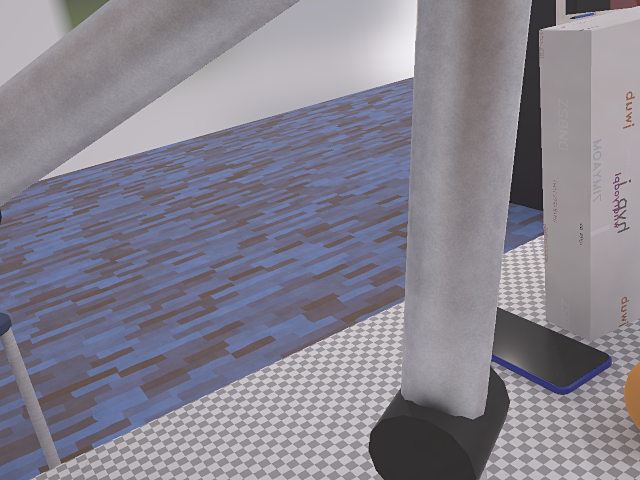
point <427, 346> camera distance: 35 centimeters
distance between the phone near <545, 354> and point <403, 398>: 28 centimeters
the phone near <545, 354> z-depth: 62 centimeters
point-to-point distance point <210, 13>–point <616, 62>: 39 centimeters
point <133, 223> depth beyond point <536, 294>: 269 centimeters
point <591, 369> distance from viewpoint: 59 centimeters
